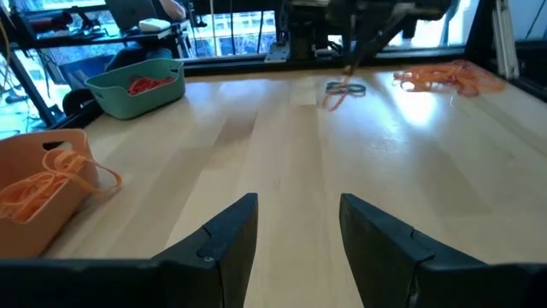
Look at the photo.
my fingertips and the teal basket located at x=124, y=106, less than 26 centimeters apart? no
